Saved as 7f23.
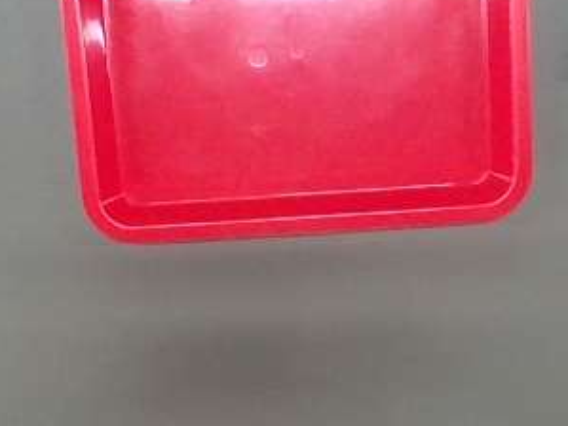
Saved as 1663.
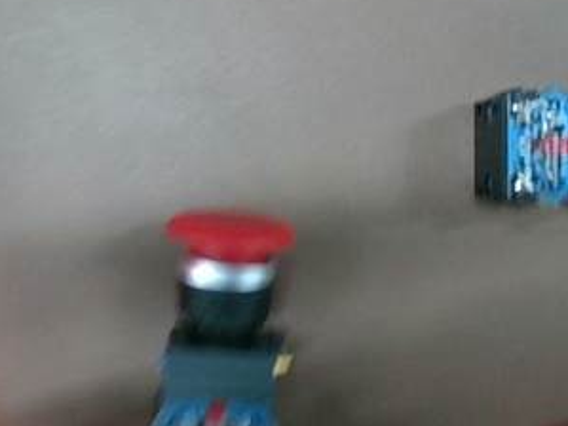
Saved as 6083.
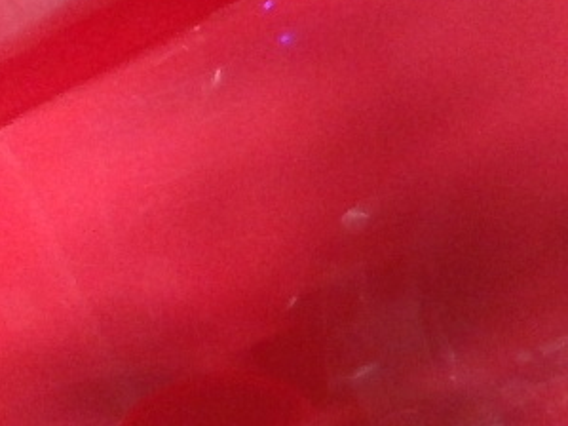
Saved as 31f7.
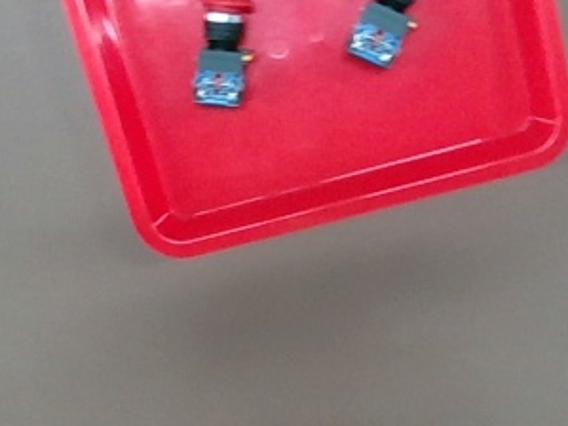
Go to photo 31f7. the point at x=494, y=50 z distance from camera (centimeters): 54.5
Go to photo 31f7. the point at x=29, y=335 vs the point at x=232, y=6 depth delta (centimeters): 7.9
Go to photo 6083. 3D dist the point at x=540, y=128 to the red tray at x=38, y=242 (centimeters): 11.0
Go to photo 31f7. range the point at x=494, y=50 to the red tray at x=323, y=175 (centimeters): 15.7
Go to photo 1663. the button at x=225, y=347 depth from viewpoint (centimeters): 22.7
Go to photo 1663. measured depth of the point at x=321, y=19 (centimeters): 24.3
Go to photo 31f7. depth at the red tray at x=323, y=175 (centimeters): 56.7
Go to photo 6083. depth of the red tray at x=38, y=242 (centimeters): 16.2
